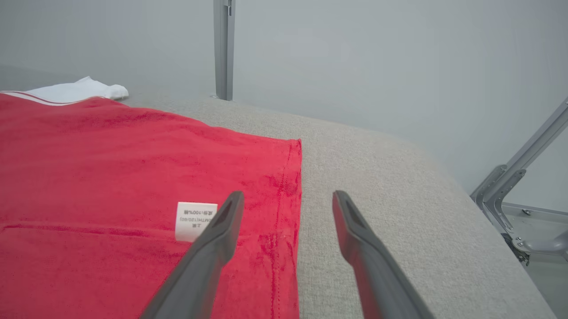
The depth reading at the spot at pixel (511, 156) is 0.680 m.
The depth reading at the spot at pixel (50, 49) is 0.637 m.
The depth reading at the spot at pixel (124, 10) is 0.570 m.
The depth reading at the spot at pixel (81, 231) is 0.151 m.
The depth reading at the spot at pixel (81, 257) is 0.141 m.
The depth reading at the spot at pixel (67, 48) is 0.633 m.
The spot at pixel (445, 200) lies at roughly 0.283 m from the camera.
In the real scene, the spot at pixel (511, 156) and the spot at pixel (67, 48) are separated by 1.435 m, point to point.
